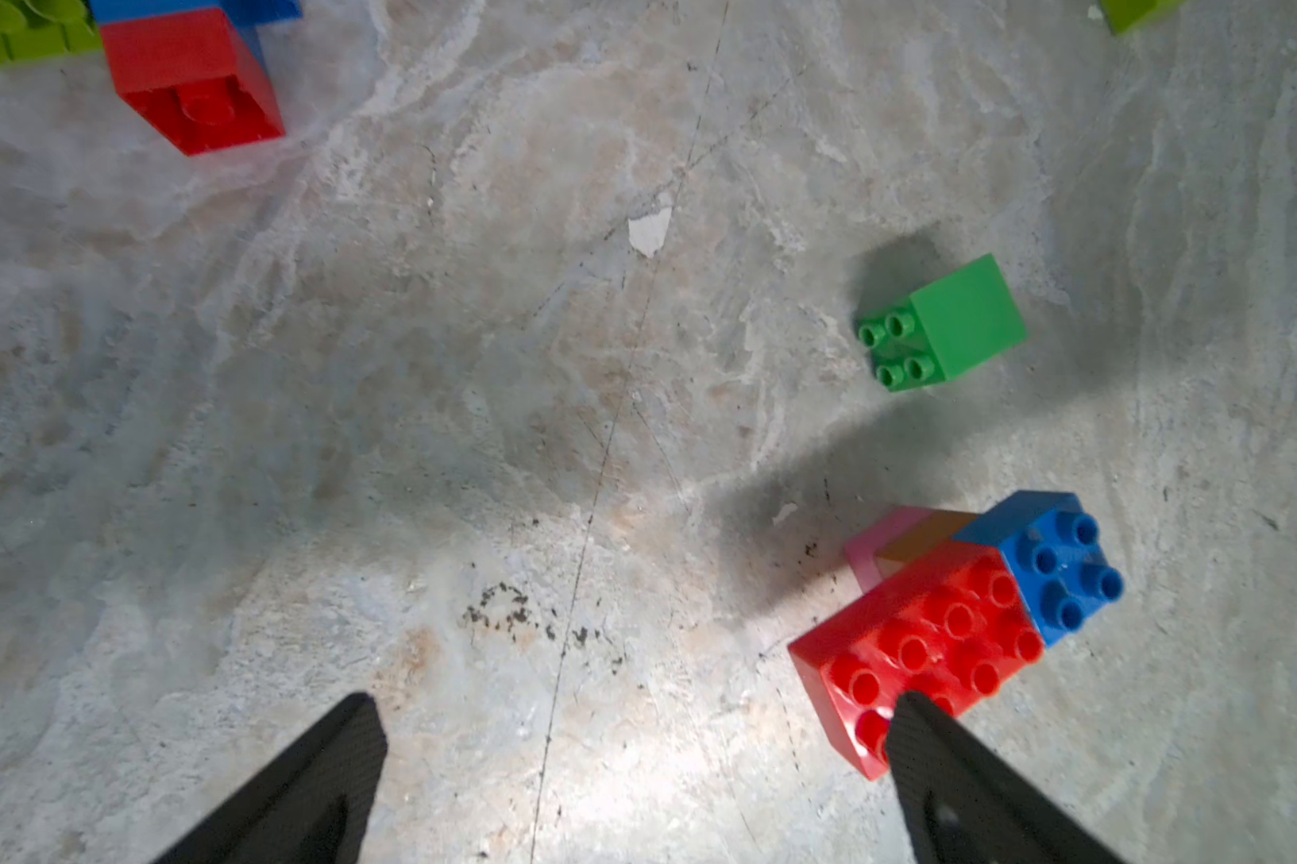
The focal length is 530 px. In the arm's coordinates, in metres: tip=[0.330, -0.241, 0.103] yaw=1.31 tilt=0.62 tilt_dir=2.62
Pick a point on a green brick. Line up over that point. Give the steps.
Green brick: at (954, 323)
Going straight down, the gripper lands at: (586, 591)
Error right in the picture ≈ 0.128 m
Error up in the picture ≈ 0.088 m
Picture right, in the arm's axes = (cos(yaw), sin(yaw)) = (cos(1.31), sin(1.31)) = (0.258, 0.966)
Picture up, in the arm's axes = (-sin(yaw), cos(yaw)) = (-0.966, 0.258)
Move = error right × picture right + error up × picture up = 0.128 × (0.258, 0.966) + 0.088 × (-0.966, 0.258) = (-0.052, 0.146) m
New position = tip + move = (0.330, -0.241) + (-0.052, 0.146) = (0.278, -0.095) m
Length of the move = √((-0.052)² + 0.146²) = 0.155 m
Lined up before the move (within 0.02 m)? 0.155 ≥ 0.02, so no
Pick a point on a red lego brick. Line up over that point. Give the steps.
Red lego brick: at (186, 71)
Going straight down, the gripper lands at: (586, 591)
Error right in the picture ≈ -0.117 m
Error up in the picture ≈ 0.145 m
Picture right, in the arm's axes = (cos(yaw), sin(yaw)) = (cos(1.31), sin(1.31)) = (0.258, 0.966)
Picture up, in the arm's axes = (-sin(yaw), cos(yaw)) = (-0.966, 0.258)
Move = error right × picture right + error up × picture up = -0.117 × (0.258, 0.966) + 0.145 × (-0.966, 0.258) = (-0.170, -0.076) m
New position = tip + move = (0.330, -0.241) + (-0.170, -0.076) = (0.160, -0.317) m
Length of the move = √((-0.170)² + (-0.076)²) = 0.186 m
Lined up before the move (within 0.02 m)? 0.186 ≥ 0.02, so no
